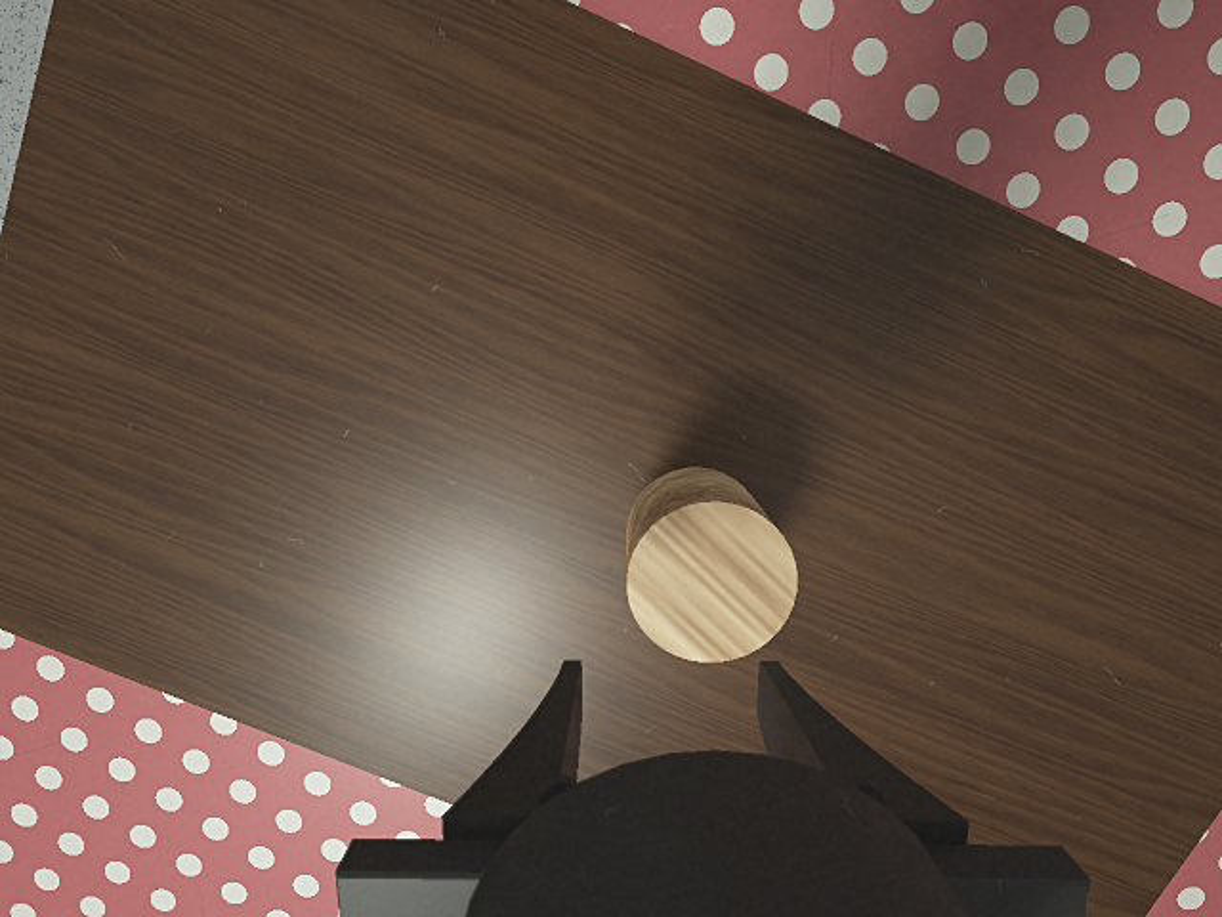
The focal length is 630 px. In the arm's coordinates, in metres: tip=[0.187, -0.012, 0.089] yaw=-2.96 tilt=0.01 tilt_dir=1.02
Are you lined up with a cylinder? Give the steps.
Cylinder: pixel (707, 568)
Where the gripper would land: (658, 600)
Gap right in the image ≈ 0.014 m
Gap up in the image ≈ 0.010 m
Image right, in the arm's axes = (cos(yaw), sin(yaw)) = (cos(-2.96), sin(-2.96)) = (-0.984, -0.181)
Image up, in the arm's axes = (-sin(yaw), cos(yaw)) = (0.181, -0.984)
Move = gap right × image right + gap up × image up = 0.014 × (-0.984, -0.181) + 0.010 × (0.181, -0.984) = (-0.012, -0.012) m
Target = tip + move = (0.187, -0.012) + (-0.012, -0.012) = (0.175, -0.024) m
Distance to move = √((-0.012)² + (-0.012)²) = 0.017 m
Lined up (within 0.02 m)? 0.017 < 0.02, so yes
